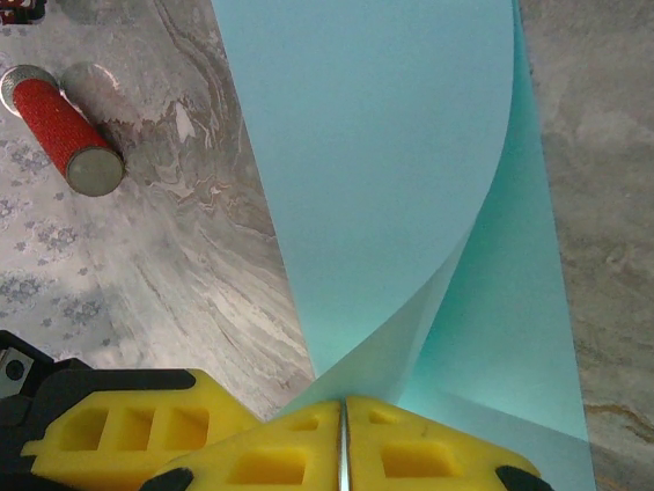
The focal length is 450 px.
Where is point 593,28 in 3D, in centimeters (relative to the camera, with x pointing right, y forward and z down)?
(3.9, 6.5, -3.2)

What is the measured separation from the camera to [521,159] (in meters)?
0.08

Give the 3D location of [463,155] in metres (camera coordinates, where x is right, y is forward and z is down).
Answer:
(0.027, 0.090, -0.018)

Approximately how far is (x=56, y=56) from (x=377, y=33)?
0.45 m

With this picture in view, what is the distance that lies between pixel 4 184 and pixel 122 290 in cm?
28.3

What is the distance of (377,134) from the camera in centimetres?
10.8

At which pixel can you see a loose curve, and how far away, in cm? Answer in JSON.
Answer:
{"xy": [395, 144], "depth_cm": 10.4}

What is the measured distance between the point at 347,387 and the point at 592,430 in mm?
47

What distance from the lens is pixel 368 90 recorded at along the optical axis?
0.349 ft

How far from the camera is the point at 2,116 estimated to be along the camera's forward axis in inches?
24.70

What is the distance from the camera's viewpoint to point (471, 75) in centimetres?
8.3

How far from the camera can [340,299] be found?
143 millimetres

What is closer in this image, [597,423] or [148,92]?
[597,423]

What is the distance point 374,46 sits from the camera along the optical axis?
0.10 metres

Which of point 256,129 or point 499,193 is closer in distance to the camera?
point 499,193

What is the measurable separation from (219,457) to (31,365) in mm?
110

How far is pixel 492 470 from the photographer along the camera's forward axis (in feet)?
0.20

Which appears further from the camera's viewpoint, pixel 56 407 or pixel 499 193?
pixel 56 407
